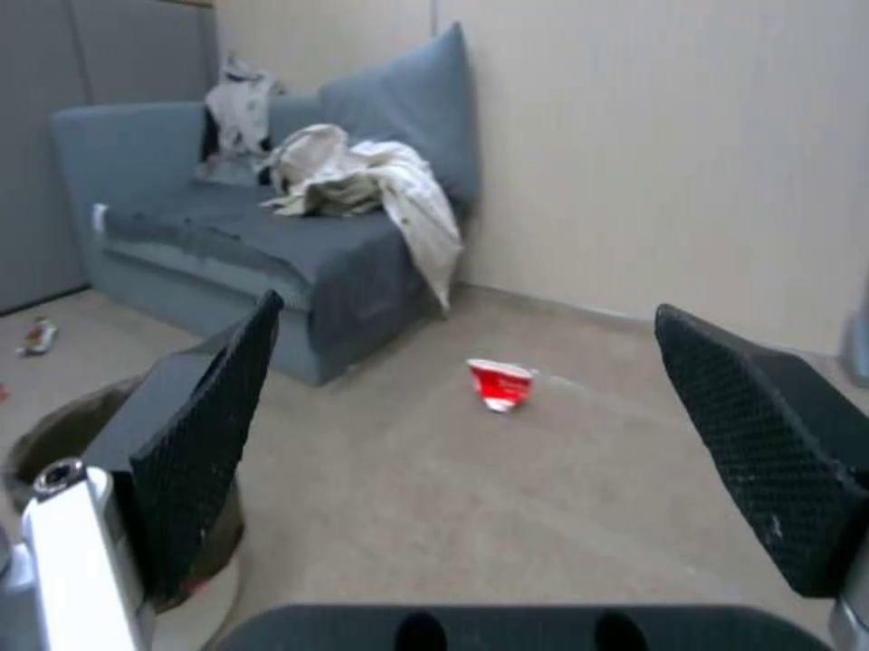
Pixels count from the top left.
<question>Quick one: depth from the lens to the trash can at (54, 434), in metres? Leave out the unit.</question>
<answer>0.606</answer>
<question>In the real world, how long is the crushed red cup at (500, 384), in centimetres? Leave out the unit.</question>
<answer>13.6</answer>
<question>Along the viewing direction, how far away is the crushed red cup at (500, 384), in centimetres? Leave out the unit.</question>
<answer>107.6</answer>
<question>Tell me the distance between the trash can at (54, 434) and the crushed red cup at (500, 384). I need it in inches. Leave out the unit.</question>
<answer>32.6</answer>
